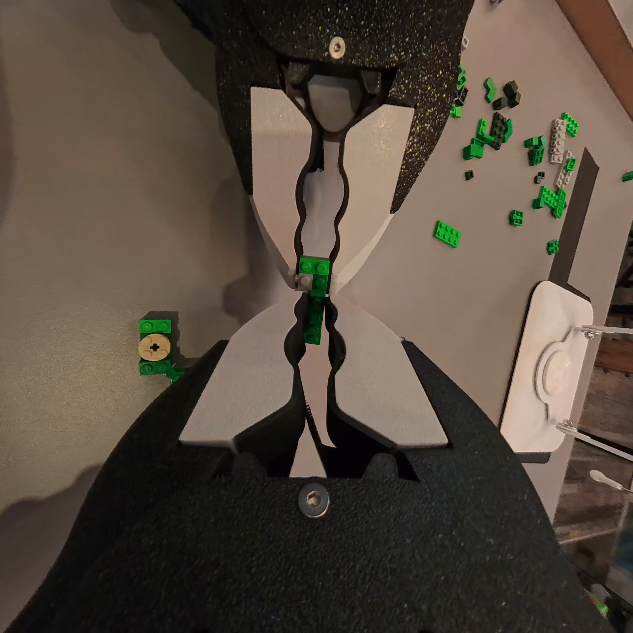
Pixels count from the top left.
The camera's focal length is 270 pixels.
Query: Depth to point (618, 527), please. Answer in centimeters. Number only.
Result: 241.4
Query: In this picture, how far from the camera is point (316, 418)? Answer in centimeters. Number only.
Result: 22.5
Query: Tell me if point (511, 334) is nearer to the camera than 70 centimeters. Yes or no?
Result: Yes
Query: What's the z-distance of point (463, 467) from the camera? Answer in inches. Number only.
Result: 2.3
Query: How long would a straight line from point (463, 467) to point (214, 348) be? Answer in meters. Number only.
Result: 0.078
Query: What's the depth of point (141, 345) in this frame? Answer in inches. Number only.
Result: 6.0
